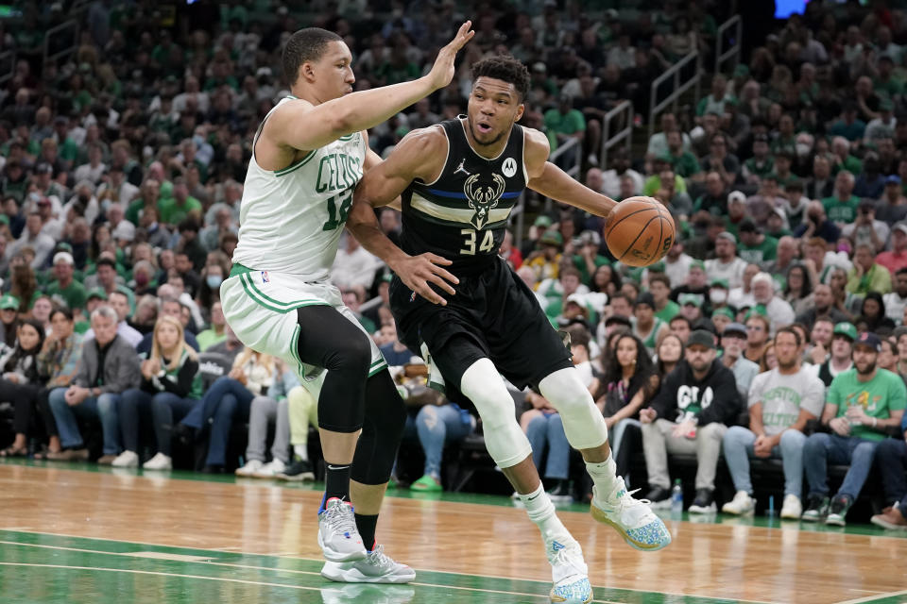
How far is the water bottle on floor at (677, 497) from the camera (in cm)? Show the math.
Edges: (677, 479), (677, 513)
True size ≈ 25.7 cm
Apparent size = 513 − 479 = 34 px
Focal length ≈ 1270 px
Depth = focal length × true size / apparent size = 1270 × 25.7 / 34 = 960.0 cm
